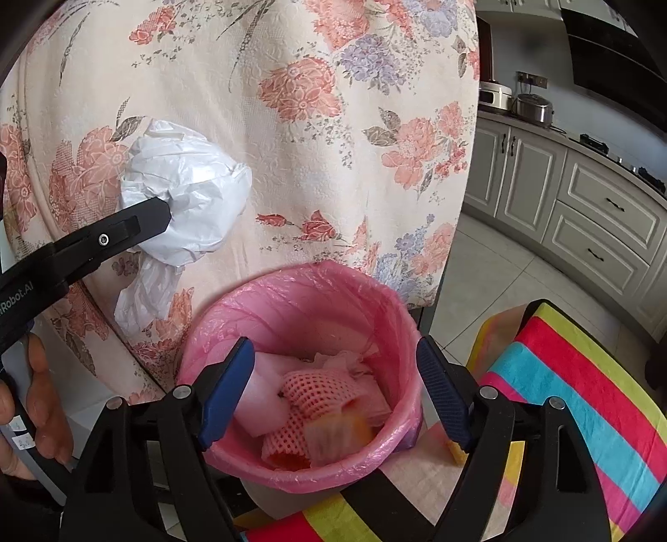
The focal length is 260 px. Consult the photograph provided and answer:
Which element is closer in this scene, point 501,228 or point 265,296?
point 265,296

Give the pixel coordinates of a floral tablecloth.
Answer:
(292,125)

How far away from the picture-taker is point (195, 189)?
0.108 m

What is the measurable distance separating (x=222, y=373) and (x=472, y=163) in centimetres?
185.0

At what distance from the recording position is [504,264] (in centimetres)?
129.2

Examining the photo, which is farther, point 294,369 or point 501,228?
point 501,228

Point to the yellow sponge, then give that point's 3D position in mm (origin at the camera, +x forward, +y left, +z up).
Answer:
(338,434), at (216, -3, -154)

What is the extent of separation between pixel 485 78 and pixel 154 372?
241.3cm

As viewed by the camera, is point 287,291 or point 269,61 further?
point 287,291

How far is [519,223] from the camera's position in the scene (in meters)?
1.326

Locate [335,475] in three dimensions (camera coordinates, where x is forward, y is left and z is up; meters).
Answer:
(0.138, -0.001, -0.138)

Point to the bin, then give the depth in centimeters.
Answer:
(292, 300), 33.6 centimeters

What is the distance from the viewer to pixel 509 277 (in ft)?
3.970

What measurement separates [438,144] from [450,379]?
381 millimetres

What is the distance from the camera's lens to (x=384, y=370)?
0.320 metres

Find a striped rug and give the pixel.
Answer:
(584, 396)

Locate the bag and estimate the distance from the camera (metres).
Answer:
(188,200), 0.108 metres

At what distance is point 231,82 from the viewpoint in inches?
7.02

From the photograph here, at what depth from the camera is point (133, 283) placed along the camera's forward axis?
0.432 ft

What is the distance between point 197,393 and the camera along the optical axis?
73mm

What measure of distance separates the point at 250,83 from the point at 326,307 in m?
0.280

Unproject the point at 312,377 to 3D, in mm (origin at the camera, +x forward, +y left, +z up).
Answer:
(298, 27, -124)
